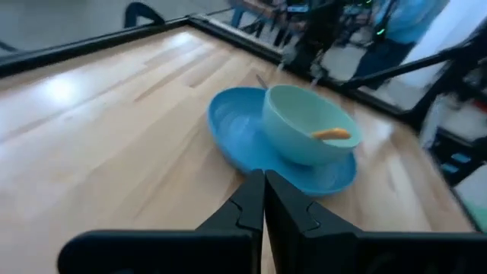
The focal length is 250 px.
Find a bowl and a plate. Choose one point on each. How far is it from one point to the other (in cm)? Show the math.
Bowl: pixel (300, 113), depth ≈ 41.8 cm
Plate: pixel (244, 144), depth ≈ 37.2 cm
Gap across the image ≈ 10.7 cm
Depth gap = 41.8 - 37.2 = 4.6 cm
Distance = √(gap across the image² + depth gap²) = √(10.7² + 4.6²) = 11.6 cm
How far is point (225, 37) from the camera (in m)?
0.742
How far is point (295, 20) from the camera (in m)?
0.568
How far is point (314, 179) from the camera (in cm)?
35.5
